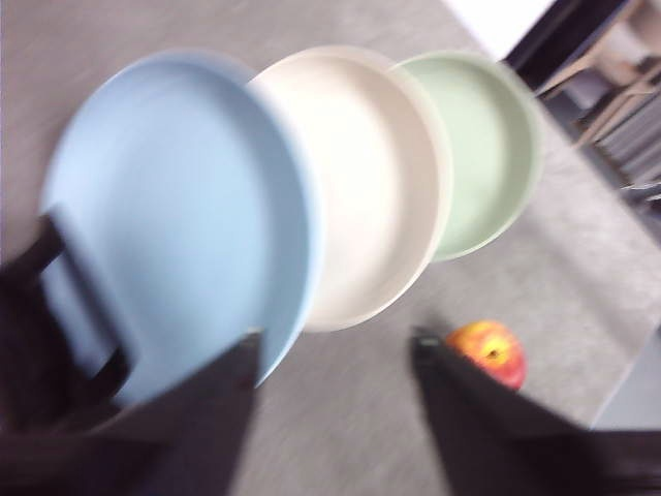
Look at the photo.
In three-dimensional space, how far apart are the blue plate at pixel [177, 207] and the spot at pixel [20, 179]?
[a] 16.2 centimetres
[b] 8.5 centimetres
a
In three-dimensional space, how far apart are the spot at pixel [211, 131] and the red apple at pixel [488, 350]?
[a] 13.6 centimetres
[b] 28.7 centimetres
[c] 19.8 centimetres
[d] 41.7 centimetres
b
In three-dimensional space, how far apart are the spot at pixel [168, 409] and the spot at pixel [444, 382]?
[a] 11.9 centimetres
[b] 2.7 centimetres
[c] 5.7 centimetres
c
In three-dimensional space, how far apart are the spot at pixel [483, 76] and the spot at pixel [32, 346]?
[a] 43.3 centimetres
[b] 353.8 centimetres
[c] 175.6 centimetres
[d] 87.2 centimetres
a
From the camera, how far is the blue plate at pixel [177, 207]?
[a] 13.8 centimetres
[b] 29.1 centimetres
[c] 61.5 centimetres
b
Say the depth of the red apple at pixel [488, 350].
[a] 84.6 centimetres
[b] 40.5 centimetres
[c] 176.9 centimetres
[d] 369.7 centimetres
b
